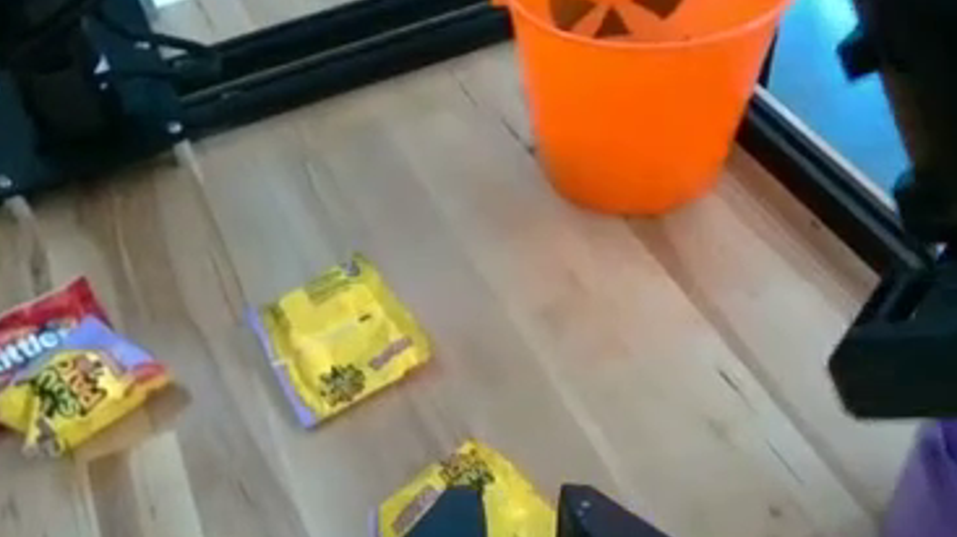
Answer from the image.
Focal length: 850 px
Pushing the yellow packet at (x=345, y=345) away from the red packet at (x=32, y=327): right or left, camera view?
Right

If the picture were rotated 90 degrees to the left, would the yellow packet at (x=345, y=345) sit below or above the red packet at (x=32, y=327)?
Above

